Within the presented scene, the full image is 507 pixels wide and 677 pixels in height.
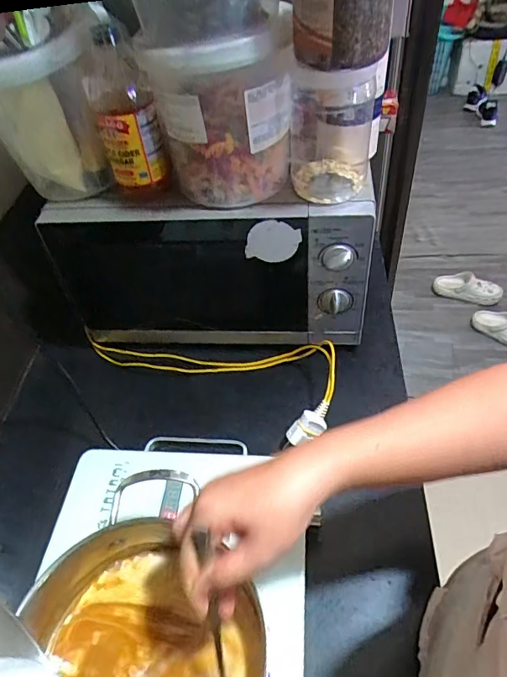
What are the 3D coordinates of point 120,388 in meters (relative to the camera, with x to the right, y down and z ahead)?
(-0.189, 0.071, 0.668)

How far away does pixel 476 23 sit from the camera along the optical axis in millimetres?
2091

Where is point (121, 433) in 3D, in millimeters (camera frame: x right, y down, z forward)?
(-181, 131, 645)

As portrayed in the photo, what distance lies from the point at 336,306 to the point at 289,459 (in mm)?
350

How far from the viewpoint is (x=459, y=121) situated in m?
2.431

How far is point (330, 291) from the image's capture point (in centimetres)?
64.3

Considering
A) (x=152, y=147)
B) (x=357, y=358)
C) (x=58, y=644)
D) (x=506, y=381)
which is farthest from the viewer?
(x=357, y=358)

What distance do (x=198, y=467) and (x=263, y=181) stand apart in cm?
35.6

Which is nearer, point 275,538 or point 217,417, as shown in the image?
point 275,538

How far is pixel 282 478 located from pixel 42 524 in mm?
414

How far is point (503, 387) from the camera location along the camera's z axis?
0.379 metres

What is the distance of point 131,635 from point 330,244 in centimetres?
46.5

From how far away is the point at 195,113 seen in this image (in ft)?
1.634

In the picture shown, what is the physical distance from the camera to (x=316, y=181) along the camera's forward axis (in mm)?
599

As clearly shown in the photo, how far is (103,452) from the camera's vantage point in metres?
0.584

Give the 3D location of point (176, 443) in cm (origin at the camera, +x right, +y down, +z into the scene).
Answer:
(-9.9, 13.5, 60.4)

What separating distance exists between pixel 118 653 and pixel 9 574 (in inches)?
9.10

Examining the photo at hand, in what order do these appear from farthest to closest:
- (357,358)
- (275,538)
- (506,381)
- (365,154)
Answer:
(357,358) → (365,154) → (506,381) → (275,538)

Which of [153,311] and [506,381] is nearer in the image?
[506,381]

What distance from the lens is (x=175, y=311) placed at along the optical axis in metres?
0.769

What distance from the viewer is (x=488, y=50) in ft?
7.358

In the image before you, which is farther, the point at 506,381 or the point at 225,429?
the point at 225,429

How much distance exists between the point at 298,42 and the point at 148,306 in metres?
0.432
